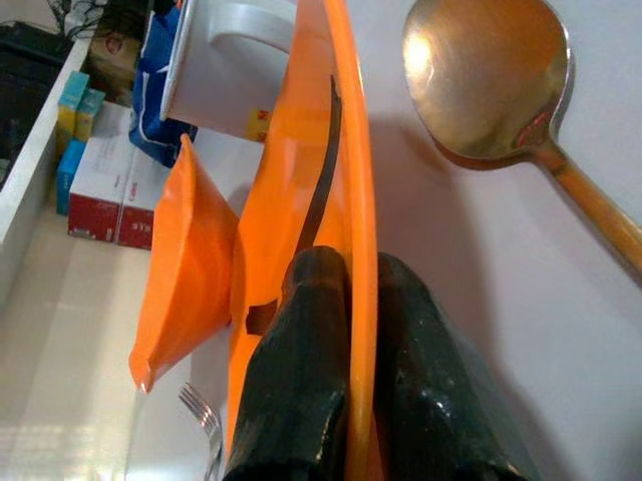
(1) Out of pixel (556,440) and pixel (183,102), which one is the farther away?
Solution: Pixel (183,102).
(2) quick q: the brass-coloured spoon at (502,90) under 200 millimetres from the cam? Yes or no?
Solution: Yes.
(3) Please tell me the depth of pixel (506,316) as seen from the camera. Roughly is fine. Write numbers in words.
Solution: Ninety-eight millimetres.
